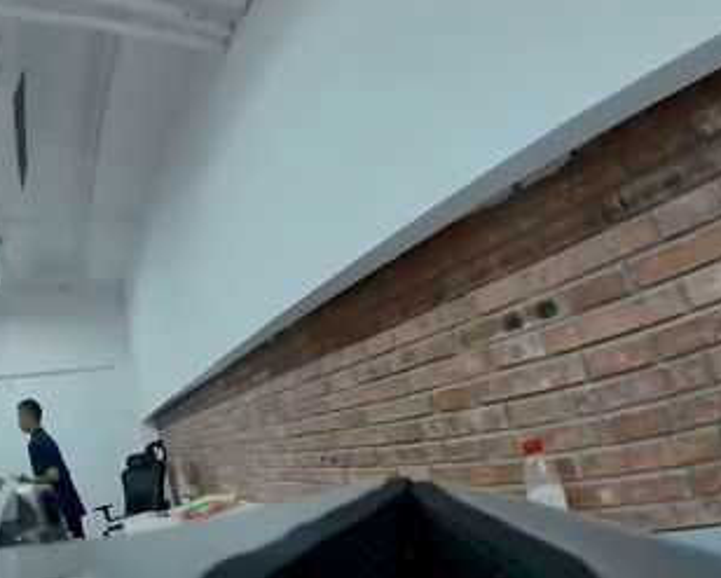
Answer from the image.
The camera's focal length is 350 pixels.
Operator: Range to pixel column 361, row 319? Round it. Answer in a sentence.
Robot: The estimated depth of pixel column 361, row 319 from the camera is 0.9 m.
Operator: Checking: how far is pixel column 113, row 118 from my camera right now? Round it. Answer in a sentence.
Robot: The picture puts pixel column 113, row 118 at a depth of 2.0 m.
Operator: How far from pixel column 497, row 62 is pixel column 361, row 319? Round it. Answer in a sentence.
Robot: The distance from pixel column 361, row 319 to pixel column 497, row 62 is 0.7 m.
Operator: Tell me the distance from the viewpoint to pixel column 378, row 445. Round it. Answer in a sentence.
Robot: The estimated depth of pixel column 378, row 445 from the camera is 0.9 m.
